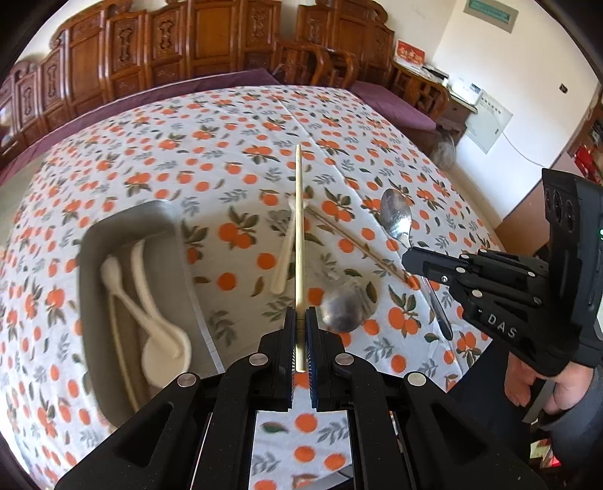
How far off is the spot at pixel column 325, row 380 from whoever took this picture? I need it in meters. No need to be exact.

0.07

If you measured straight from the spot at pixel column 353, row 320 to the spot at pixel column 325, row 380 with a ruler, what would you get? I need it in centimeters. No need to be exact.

16

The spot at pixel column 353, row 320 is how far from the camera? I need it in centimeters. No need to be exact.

23

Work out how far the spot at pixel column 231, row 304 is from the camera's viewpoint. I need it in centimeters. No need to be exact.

22

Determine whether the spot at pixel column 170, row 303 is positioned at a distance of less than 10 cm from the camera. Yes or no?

no

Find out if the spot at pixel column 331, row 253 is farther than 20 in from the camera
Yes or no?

no

